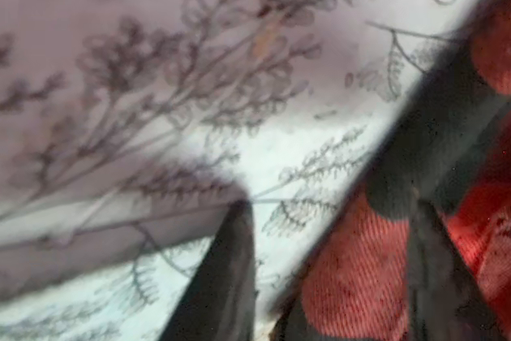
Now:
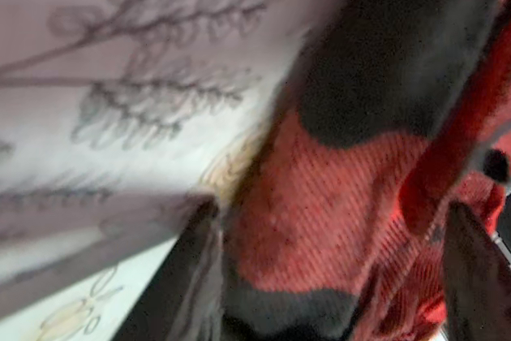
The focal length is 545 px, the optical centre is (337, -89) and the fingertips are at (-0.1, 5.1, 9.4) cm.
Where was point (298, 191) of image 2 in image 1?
[362, 252]
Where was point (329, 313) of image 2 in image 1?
out of view
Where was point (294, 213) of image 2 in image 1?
[357, 270]
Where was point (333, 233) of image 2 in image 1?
[380, 289]
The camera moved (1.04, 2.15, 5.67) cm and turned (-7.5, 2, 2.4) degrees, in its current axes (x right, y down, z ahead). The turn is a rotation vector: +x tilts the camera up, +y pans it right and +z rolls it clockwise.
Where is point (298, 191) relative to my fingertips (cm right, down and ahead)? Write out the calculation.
Match in image 1: (362, 252)
Lens distortion: small
With the camera's turn undone = (362, 252) rotated by (7.5, -2, -2.4) degrees = (354, 159)
Disparity in x = 354 - 298 = 56 px
Pixels from centre = 354 - 337 = 17 px
Depth = (focal length * move right - pixels from centre * move ahead) / disparity = (545 * 1.04 - 17 * 5.67) / 56 = (566.8 - 96.39) / 56 = 470.41 / 56 = 8.4 cm
Right of the camera: about -0.6 cm
Down from the camera: about 4.0 cm
Offset = (right, down, depth) - fingertips = (-0.6, 4.0, 8.4) - (-0.1, 5.1, 9.4) = (-0.5, -1.1, -1.0) cm
Between the fingers? maybe
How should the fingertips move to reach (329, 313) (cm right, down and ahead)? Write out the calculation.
Match in image 1: out of view, so can't triangulate
Estimated depth: about 9.7 cm
Right of the camera: about -0.1 cm
Down from the camera: about 6.7 cm
Offset = (right, down, depth) - fingertips = (-0.1, 6.7, 9.7) - (-0.1, 5.1, 9.4) = (0.0, 1.6, 0.3) cm
Between the fingers? maybe
